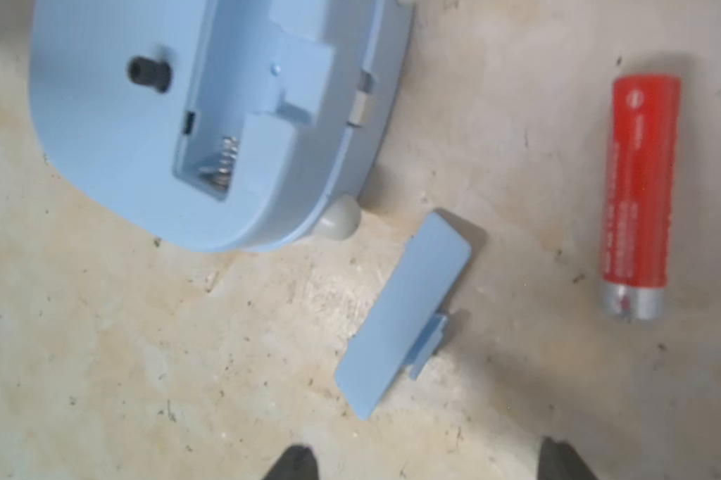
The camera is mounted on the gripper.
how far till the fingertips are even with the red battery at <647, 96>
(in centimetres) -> 3.0
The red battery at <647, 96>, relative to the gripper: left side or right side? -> right
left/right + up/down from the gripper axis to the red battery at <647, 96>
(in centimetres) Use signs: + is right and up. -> [4.3, 6.0]
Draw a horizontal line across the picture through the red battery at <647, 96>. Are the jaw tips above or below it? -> below
